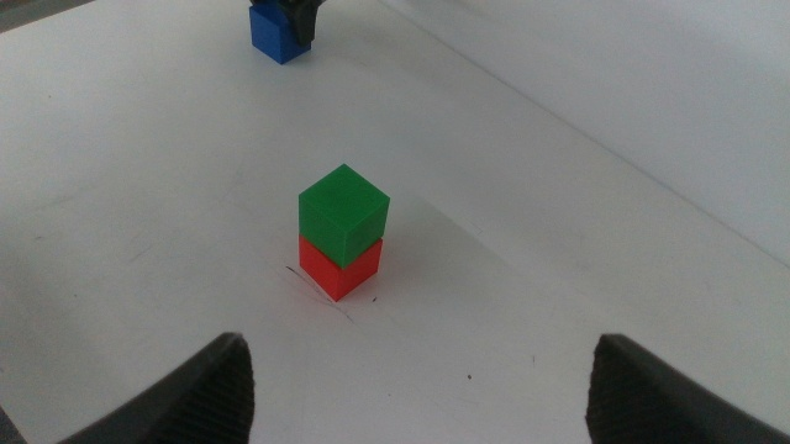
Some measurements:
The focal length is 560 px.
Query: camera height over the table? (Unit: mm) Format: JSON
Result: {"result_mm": 421}
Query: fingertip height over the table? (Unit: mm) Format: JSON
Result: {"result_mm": 310}
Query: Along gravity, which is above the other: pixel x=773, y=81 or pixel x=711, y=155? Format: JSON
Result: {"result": "pixel x=773, y=81"}
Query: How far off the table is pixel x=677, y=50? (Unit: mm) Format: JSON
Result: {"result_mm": 136}
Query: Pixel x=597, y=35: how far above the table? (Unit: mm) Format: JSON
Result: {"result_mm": 111}
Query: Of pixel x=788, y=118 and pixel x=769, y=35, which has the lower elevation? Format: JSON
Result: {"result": "pixel x=788, y=118"}
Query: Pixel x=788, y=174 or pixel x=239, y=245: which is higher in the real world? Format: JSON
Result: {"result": "pixel x=788, y=174"}
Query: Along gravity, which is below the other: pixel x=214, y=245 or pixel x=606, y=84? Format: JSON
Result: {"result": "pixel x=214, y=245"}
